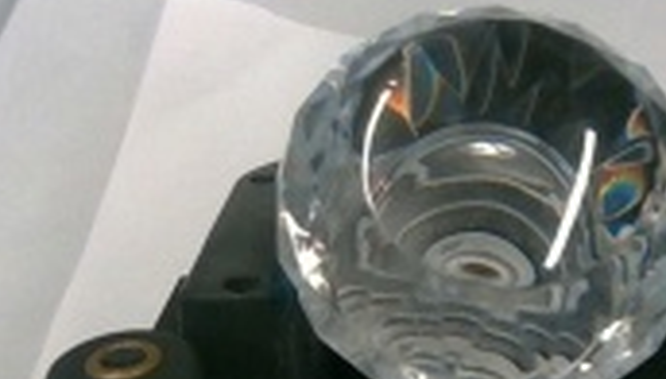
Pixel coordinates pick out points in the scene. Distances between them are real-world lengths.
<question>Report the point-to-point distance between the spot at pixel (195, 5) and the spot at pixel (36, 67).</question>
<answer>29mm.</answer>
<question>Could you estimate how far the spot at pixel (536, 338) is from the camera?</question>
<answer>83mm.</answer>
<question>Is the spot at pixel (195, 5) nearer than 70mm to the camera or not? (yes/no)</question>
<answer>No.</answer>
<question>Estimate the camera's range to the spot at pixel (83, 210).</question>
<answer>140mm.</answer>
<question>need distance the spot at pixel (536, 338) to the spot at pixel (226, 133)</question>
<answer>76mm.</answer>
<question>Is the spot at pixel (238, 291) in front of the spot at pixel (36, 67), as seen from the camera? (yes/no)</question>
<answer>Yes.</answer>
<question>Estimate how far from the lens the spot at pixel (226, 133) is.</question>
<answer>144mm.</answer>
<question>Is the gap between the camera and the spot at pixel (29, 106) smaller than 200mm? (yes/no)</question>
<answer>Yes.</answer>
